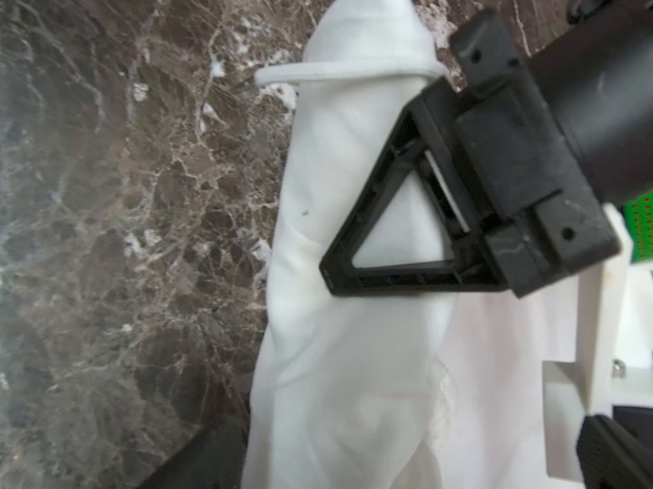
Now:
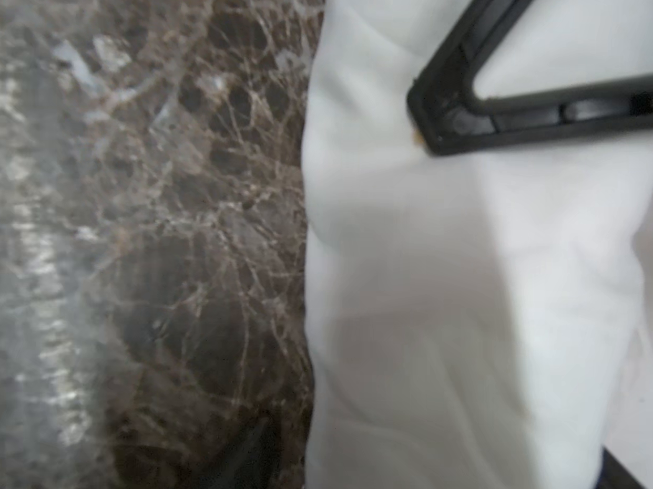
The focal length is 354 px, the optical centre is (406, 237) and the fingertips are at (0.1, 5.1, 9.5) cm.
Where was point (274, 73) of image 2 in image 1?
[235, 239]
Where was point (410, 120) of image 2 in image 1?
[321, 277]
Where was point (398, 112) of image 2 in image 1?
[315, 273]
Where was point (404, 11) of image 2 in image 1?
[315, 228]
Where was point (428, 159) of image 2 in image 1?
[330, 298]
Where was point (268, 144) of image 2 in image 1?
[229, 276]
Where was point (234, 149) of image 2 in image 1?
[210, 280]
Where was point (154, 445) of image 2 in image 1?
[147, 452]
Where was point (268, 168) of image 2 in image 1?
[228, 289]
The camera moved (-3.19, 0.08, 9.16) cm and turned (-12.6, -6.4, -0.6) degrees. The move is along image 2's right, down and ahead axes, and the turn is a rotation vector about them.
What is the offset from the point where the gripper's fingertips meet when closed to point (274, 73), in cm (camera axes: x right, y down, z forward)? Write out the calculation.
Same point in image 1: (235, 239)
Lens distortion: small, but non-square pixels can throw off triangulation
Depth ≈ 9.5 cm
Right of the camera ≈ -3.6 cm
Down from the camera ≈ -4.1 cm
Offset = (right, down, depth) - fingertips = (-3.6, -4.1, 9.5) - (0.1, 5.1, 9.5) = (-3.7, -9.2, 0.0) cm
If I closed now, would that point be between the fingertips? no
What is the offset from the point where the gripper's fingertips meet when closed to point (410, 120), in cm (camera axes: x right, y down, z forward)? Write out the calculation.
Same point in image 1: (321, 277)
Lens distortion: small, but non-square pixels can throw off triangulation
Depth ≈ 7.8 cm
Right of the camera ≈ 0.1 cm
Down from the camera ≈ -2.4 cm
Offset = (right, down, depth) - fingertips = (0.1, -2.4, 7.8) - (0.1, 5.1, 9.5) = (0.0, -7.5, -1.7) cm
If I closed now, would that point be between the fingertips? no
